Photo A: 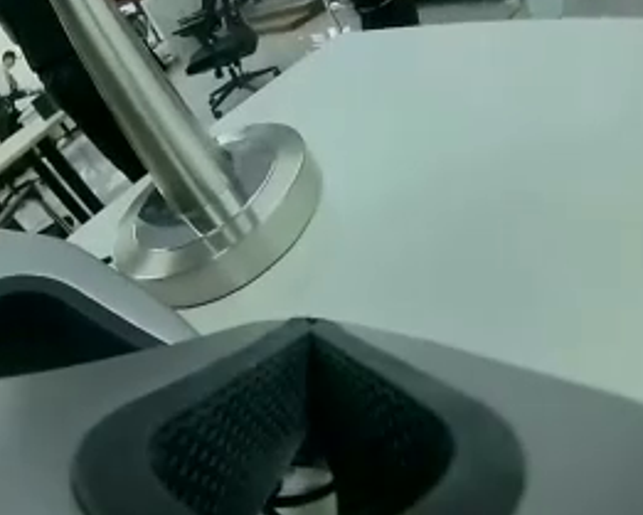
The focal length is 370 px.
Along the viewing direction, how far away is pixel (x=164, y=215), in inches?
about 9.0 in

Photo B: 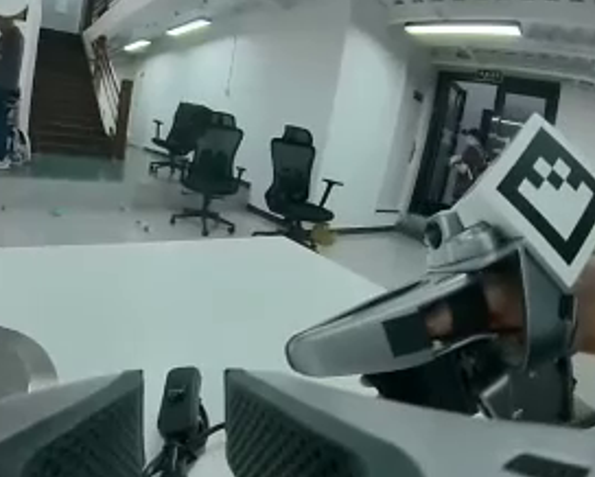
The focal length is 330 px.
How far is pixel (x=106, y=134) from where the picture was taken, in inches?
about 170.8 in

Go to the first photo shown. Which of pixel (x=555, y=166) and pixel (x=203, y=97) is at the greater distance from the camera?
pixel (x=203, y=97)

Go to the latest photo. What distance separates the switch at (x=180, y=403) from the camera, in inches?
about 8.2 in

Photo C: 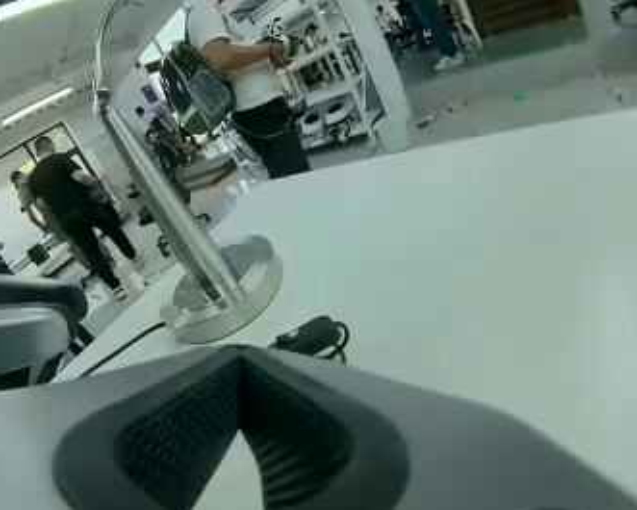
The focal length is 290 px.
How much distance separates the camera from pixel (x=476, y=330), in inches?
about 7.5 in

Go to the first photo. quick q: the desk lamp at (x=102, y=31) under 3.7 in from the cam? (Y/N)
N

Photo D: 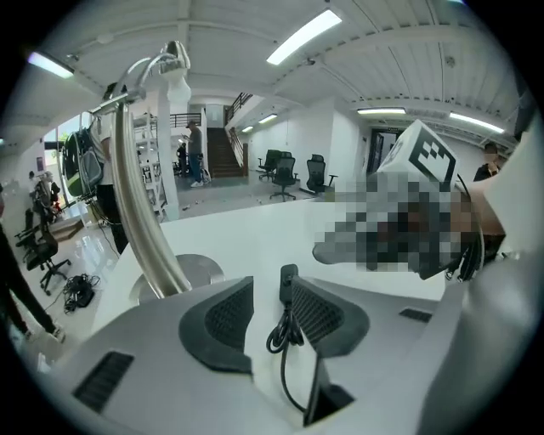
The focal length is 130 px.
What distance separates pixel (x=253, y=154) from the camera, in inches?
about 219.7 in

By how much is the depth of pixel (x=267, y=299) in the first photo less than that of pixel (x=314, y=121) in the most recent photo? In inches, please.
108.2 in

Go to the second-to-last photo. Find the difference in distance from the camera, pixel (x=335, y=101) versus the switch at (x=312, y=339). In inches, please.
about 104.0 in

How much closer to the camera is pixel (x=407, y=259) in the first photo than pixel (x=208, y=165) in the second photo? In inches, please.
112.9 in

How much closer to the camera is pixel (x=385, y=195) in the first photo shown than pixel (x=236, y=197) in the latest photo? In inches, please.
113.1 in

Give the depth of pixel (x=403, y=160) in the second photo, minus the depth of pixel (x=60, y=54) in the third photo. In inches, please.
101.5 in

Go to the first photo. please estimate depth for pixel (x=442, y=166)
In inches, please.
about 8.1 in

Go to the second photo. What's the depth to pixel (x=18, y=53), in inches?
about 82.5 in

